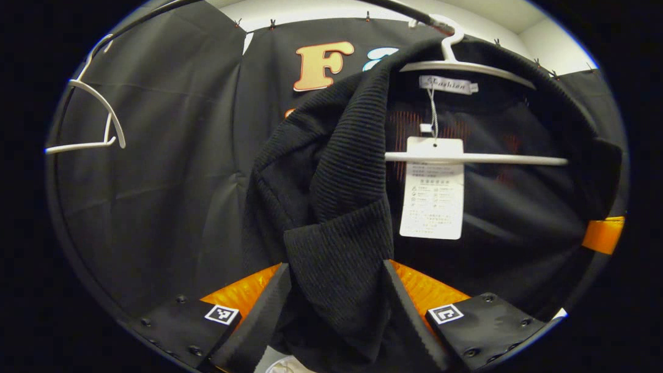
Calculate the distance from the white paper tag at (x=433, y=190) to the black ribbed knit garment at (x=337, y=169). Answer in centimeters. Digits only.
9.1

What is the direct line distance between the spot at (x=396, y=287) and the spot at (x=372, y=95) (centimeters)? Digits only.
14.4

Guess how far the white paper tag at (x=433, y=190) is from the lens. Answer in centimeters. Digits only.
15.5

Need to know the nearer one: the spot at (x=246, y=185) or the black ribbed knit garment at (x=337, y=169).
black ribbed knit garment at (x=337, y=169)

Work out how far the spot at (x=246, y=185) is from the spot at (x=430, y=255). Answer in centimeters. Digits only.
96.9

In this image, which is closer: the spot at (x=433, y=254) or the spot at (x=290, y=63)?
spot at (x=433, y=254)

Which is nearer to the camera, would you say: the spot at (x=288, y=52) or the spot at (x=372, y=95)?
spot at (x=372, y=95)

